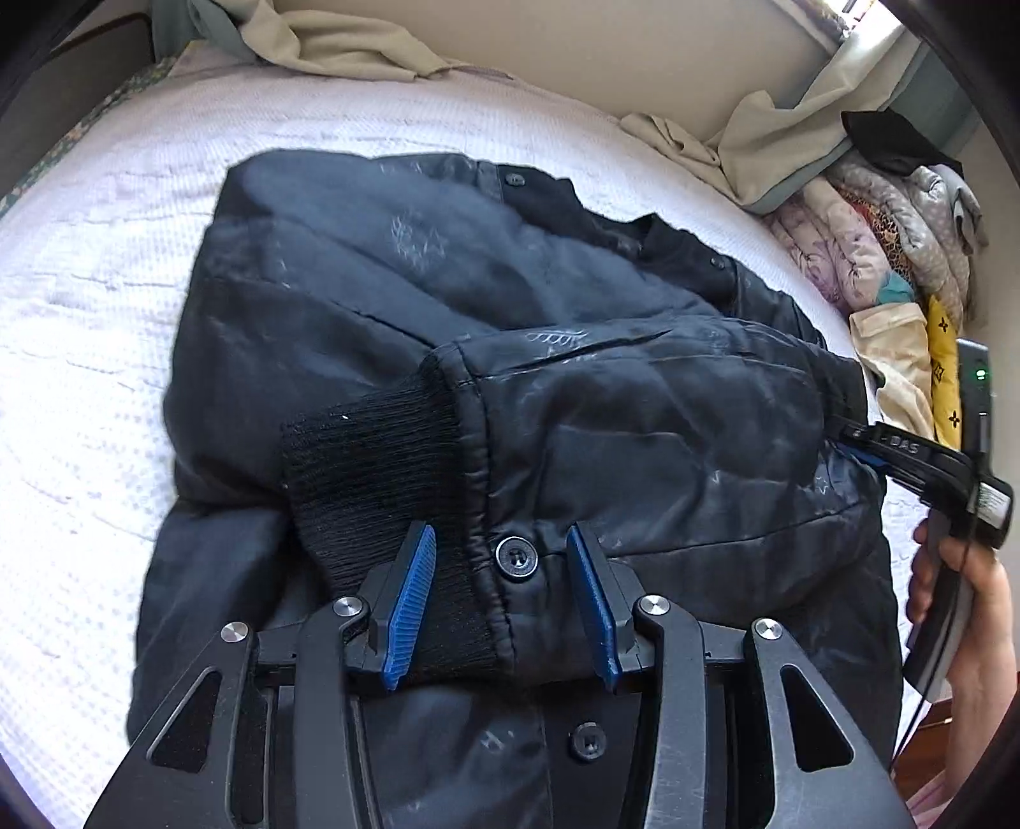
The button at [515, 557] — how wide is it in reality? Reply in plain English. In reality, the button at [515, 557] is 1 cm wide.
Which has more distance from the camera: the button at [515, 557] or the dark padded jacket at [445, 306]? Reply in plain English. Of the dark padded jacket at [445, 306] and the button at [515, 557], the one sitting further away is the dark padded jacket.
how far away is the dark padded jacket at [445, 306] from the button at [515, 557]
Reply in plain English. Taking depth into account, the button at [515, 557] and the dark padded jacket at [445, 306] are 10 cm apart.
